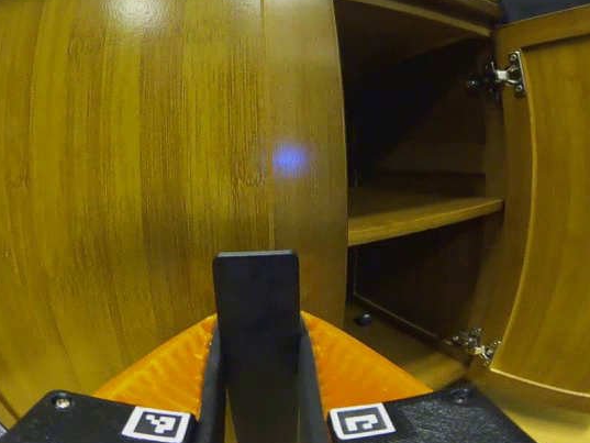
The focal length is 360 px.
the surface at (514,362) vs the surface at (101,59) closest ... surface at (101,59)
the surface at (58,221) → the surface at (514,362) length (cm) ... 48.1
the surface at (482,45) camera range (cm) ... 29.6
viewer distance to the surface at (146,392) (cm) ... 8.3
the surface at (154,162) distance from viewpoint (cm) ... 13.6
the surface at (311,296) / the surface at (146,392) distance (cm) ... 8.9
